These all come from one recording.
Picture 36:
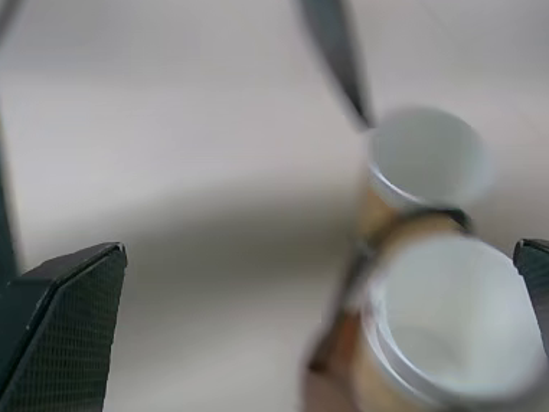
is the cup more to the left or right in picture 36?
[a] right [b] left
a
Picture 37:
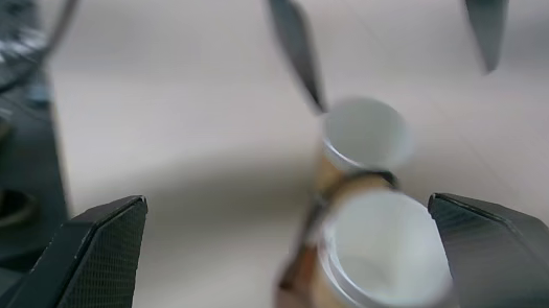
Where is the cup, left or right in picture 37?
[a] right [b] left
a
